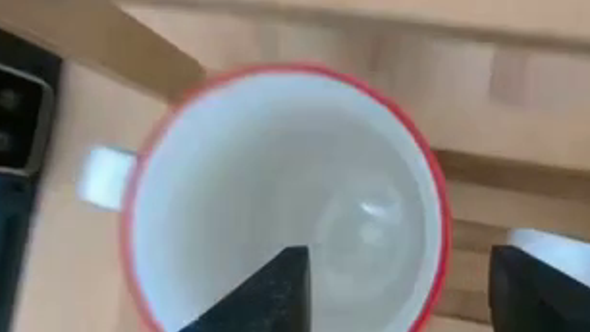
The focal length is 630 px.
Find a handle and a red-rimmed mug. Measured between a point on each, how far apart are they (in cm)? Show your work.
Handle: at (110, 165), depth ≈ 17.1 cm
Red-rimmed mug: at (286, 161), depth ≈ 18.3 cm
Offset in the image plane ≈ 4.7 cm
Depth offset = 18.3 − 17.1 = 1.2 cm
Straight-line distance = √(offset in the image plane² + depth offset²) = √(4.7² + 1.2²) = 4.9 cm
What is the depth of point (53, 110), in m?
0.276
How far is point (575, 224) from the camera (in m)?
0.242
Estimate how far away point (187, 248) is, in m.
0.168
